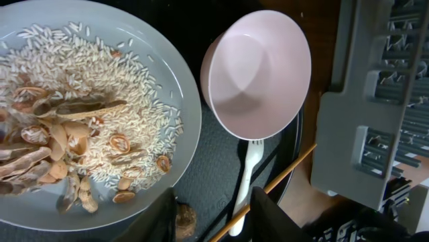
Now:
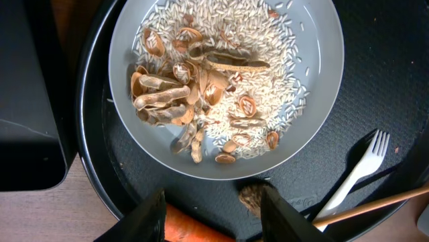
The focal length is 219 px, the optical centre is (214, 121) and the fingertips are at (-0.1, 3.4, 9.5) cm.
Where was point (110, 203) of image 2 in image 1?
out of view
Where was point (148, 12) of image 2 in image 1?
out of view
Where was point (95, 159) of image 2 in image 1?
out of view
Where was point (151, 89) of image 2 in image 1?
[2, 160]
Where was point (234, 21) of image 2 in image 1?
[78, 70]
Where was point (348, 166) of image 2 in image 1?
[241, 160]
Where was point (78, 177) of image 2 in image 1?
out of view
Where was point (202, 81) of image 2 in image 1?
[57, 137]
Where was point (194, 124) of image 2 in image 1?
[72, 176]
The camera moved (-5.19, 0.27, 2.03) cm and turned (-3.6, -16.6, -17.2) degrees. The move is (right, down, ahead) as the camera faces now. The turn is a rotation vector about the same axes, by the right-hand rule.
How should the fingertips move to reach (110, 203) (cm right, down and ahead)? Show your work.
Match in image 1: out of view, so can't triangulate
Estimated depth ≈ 22.4 cm
Right of the camera ≈ -10.8 cm
Down from the camera ≈ 8.4 cm
Offset = (right, down, depth) − fingertips = (-10.8, 8.4, 22.4) − (-0.1, 3.4, 9.5) = (-10.7, 5.0, 12.9) cm
Is that point where the fingertips would close? no
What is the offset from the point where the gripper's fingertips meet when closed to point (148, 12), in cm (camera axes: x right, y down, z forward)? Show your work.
Match in image 1: out of view, so can't triangulate
Estimated depth ≈ 16.0 cm
Right of the camera ≈ -4.9 cm
Down from the camera ≈ -8.1 cm
Offset = (right, down, depth) − fingertips = (-4.9, -8.1, 16.0) − (-0.1, 3.4, 9.5) = (-4.8, -11.5, 6.5) cm
Is that point where the fingertips would close? no
